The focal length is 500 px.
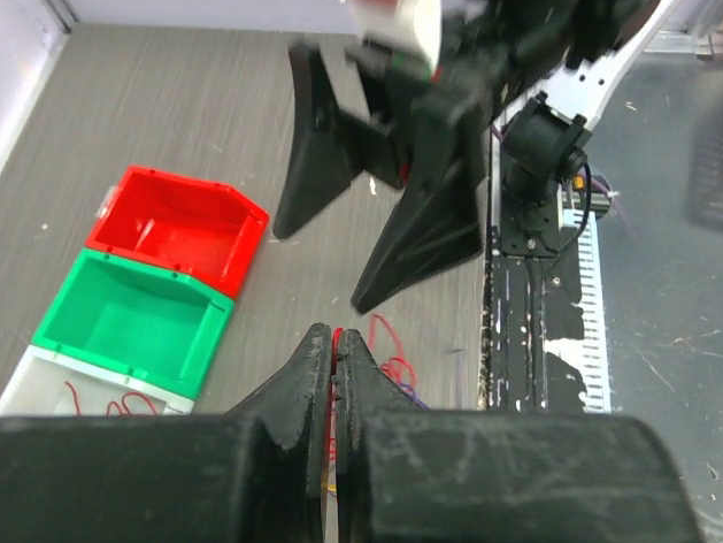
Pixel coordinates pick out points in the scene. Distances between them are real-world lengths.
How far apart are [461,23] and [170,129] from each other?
560 millimetres

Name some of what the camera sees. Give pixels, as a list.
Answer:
- red cable (336, 344)

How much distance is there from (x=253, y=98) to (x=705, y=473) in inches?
28.78

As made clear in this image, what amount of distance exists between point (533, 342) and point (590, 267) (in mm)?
121

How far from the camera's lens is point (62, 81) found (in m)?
0.780

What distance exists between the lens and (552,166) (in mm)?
532

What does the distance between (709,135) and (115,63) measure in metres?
0.889

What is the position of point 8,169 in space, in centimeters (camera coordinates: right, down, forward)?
(-52.6, -15.2, 71.1)

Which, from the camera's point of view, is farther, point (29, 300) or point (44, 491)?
point (29, 300)

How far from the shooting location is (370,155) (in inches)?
12.89

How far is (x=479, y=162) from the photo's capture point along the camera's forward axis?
243 mm

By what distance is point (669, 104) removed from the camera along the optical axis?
27.87 inches

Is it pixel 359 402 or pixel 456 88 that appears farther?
pixel 456 88

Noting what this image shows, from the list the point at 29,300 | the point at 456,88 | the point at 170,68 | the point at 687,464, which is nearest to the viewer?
the point at 456,88

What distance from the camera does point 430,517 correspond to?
3.0cm

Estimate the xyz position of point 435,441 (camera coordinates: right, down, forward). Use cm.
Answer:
(0.5, 1.1, 3.4)

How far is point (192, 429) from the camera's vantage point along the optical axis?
3.3cm

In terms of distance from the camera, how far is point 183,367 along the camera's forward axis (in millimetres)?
532
